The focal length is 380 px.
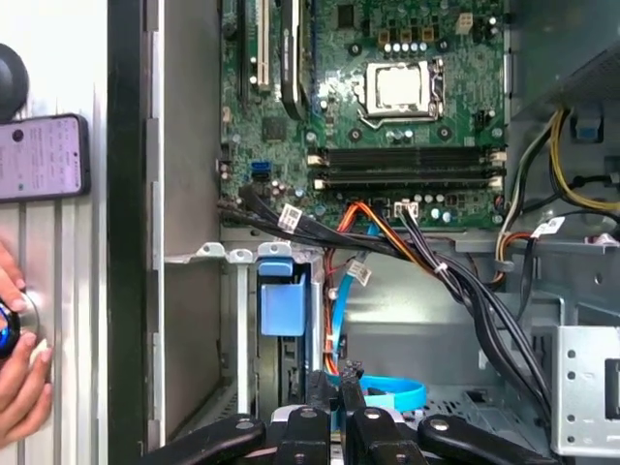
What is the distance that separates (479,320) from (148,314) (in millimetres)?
193

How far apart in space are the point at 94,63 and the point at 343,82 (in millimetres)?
248

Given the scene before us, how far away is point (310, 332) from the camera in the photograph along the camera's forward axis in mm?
205

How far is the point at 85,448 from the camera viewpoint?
38.0 cm

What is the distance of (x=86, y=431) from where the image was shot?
14.95 inches

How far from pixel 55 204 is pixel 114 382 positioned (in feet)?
0.882

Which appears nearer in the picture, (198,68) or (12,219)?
(198,68)

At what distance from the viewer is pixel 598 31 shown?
212 mm

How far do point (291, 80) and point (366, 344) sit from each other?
0.232 meters

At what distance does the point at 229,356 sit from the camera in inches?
13.94

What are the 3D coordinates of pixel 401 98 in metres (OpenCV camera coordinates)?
(0.077, -0.117, 0.322)

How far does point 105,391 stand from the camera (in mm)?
378

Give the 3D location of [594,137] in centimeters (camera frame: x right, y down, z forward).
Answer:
(24.1, -8.5, 32.1)

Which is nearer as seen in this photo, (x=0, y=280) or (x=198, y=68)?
(x=198, y=68)

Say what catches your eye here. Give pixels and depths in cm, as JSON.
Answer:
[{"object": "phone", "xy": [45, 154], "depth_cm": 36.6}, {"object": "disk", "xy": [288, 306], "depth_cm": 19.7}]

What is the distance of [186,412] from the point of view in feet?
0.858

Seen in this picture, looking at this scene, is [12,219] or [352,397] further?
[12,219]

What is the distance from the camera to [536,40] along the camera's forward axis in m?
0.284
